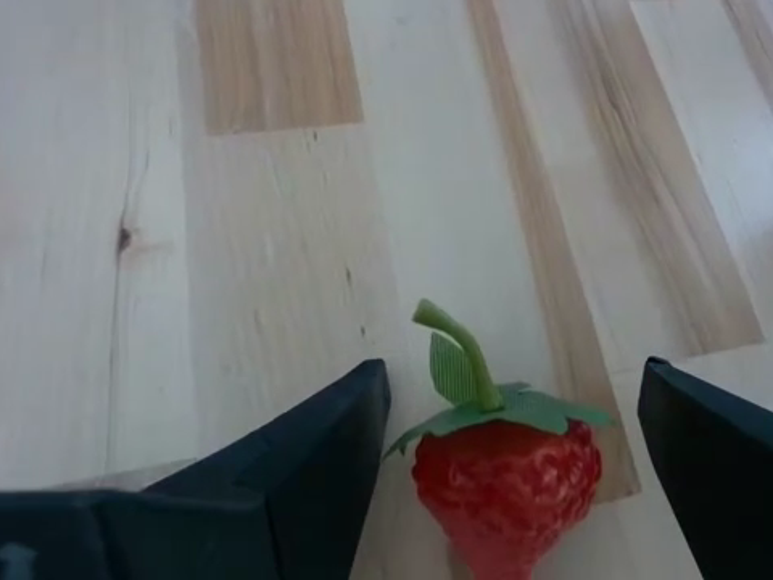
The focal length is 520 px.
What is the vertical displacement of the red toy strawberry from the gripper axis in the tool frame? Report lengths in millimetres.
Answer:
7 mm down
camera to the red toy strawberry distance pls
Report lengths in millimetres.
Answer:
94 mm
